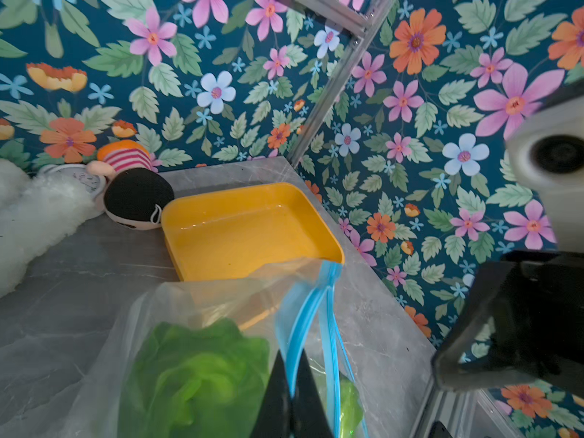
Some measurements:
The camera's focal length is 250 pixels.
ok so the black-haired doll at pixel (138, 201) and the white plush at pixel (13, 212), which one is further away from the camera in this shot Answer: the black-haired doll
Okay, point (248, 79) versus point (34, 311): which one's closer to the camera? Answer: point (34, 311)
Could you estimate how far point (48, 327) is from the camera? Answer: roughly 0.323 meters
